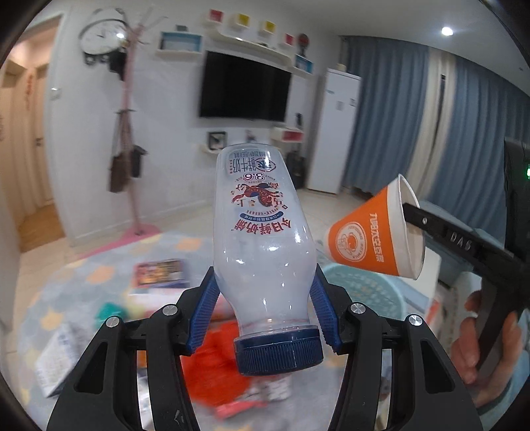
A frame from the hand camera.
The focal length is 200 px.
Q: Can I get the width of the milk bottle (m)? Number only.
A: 0.055
